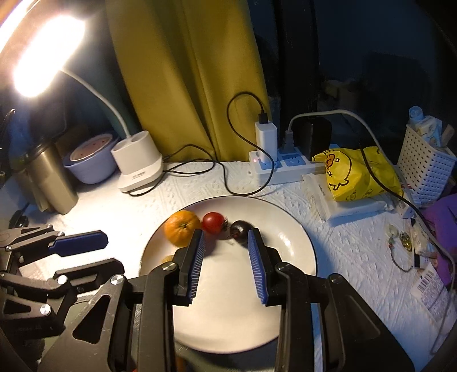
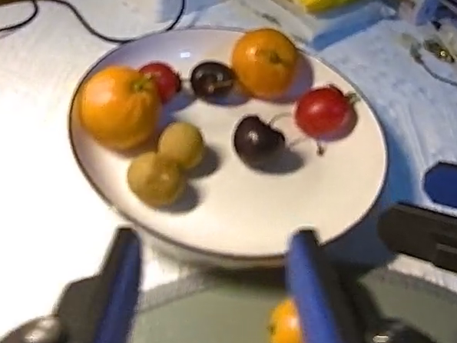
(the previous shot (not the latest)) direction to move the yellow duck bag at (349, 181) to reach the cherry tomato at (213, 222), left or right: left
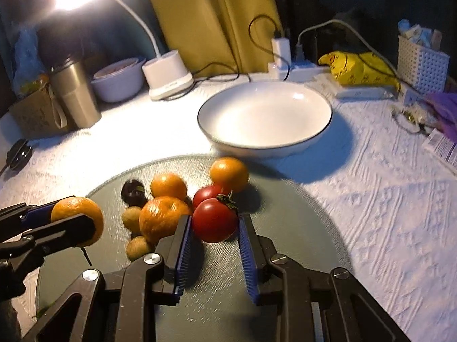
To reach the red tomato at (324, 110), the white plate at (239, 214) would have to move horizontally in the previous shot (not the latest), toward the right.
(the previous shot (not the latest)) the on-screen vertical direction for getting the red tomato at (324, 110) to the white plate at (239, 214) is down
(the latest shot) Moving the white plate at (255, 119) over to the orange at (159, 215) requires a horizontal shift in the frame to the left.
